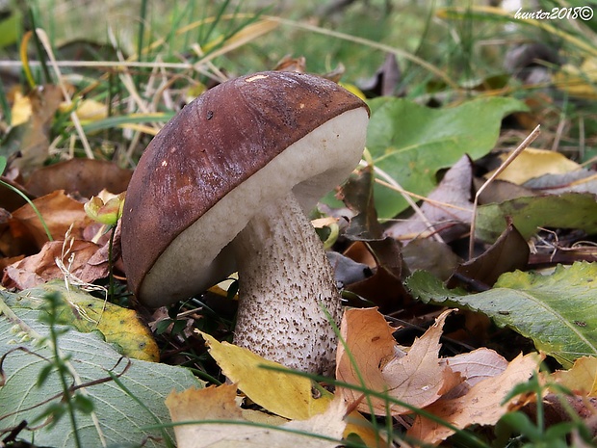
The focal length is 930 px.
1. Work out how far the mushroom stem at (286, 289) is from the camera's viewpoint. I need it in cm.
37.8
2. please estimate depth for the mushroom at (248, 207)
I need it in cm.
34.1
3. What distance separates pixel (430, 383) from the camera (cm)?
32.7
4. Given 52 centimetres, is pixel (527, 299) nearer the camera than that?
yes
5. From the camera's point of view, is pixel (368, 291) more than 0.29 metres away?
yes
